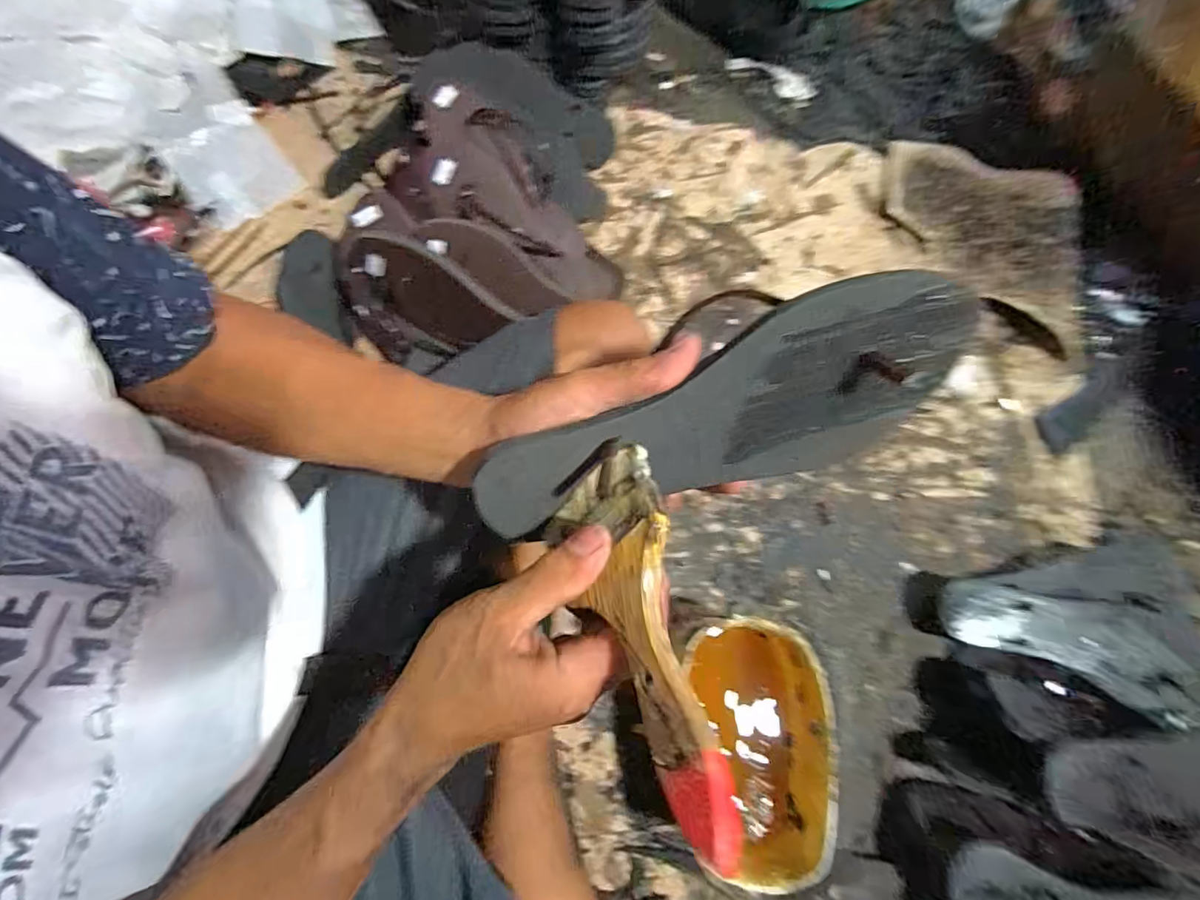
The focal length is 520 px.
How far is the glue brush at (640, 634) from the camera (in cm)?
22.7
